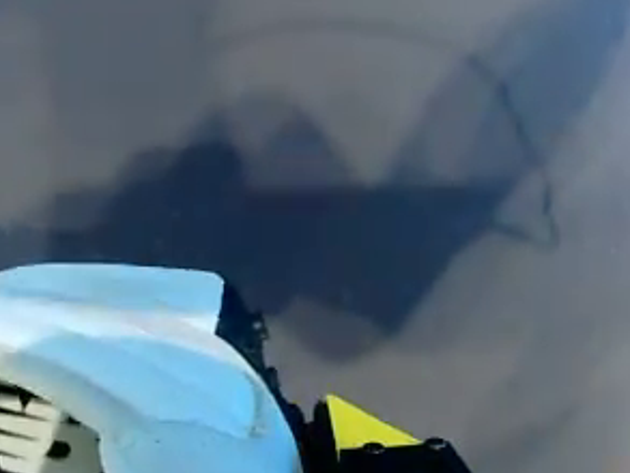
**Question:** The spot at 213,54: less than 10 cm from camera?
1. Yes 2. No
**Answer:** 2

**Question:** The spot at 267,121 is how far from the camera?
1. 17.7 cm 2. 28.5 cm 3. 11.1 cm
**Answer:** 2

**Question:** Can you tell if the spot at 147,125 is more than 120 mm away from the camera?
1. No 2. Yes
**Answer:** 2

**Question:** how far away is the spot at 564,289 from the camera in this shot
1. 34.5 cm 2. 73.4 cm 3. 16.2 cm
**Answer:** 1

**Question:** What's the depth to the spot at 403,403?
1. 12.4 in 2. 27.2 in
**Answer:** 1

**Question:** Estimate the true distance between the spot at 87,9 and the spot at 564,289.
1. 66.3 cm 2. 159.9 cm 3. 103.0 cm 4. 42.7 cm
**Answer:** 4

